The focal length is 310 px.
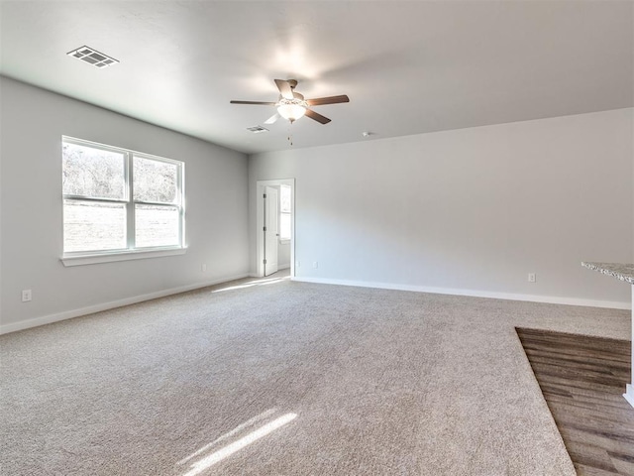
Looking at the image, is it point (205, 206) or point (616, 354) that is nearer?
point (616, 354)

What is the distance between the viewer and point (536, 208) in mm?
4508

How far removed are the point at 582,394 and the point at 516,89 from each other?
9.99 ft

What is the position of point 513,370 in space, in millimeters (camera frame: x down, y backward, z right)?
(1049, -2432, 1560)

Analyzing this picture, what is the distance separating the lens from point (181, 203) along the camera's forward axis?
207 inches

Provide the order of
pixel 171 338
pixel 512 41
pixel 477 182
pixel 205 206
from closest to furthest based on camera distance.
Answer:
pixel 512 41, pixel 171 338, pixel 477 182, pixel 205 206

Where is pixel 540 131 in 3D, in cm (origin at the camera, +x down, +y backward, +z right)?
(-154, -443, 323)

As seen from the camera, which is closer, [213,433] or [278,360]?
[213,433]

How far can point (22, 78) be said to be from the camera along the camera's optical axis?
10.5 feet

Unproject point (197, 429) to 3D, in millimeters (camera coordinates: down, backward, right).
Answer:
(1096, -1753, -683)

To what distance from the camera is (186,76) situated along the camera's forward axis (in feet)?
10.2

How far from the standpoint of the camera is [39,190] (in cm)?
347

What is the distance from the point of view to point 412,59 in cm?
278

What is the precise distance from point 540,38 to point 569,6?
36cm

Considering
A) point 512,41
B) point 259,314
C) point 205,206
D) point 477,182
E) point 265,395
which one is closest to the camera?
point 265,395

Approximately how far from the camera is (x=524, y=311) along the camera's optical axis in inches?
158

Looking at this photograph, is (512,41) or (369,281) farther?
(369,281)

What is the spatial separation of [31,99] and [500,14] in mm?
4609

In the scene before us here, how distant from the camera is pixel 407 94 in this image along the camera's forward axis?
3.55 meters

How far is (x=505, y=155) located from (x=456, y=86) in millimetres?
1898

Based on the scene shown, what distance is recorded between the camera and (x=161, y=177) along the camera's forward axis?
497cm

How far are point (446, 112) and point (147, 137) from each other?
435 centimetres

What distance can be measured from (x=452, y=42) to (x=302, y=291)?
3993 mm
